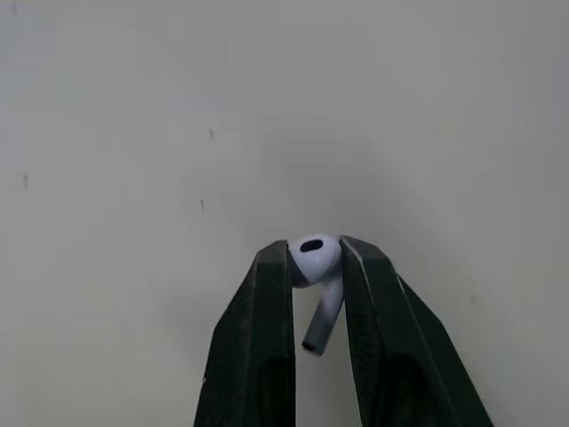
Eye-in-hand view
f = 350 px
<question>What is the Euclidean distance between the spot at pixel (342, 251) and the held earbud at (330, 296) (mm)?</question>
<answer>Approximately 13 millimeters.</answer>
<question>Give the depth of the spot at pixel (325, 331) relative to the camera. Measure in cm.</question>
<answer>Approximately 9.3 centimeters.</answer>
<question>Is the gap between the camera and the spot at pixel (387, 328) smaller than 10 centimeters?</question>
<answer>Yes.</answer>
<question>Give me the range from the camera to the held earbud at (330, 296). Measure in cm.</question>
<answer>Approximately 9.3 centimeters.</answer>
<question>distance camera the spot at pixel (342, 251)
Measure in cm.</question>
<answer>Approximately 9.2 centimeters.</answer>
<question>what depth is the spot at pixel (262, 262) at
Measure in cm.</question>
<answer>Approximately 7.9 centimeters.</answer>
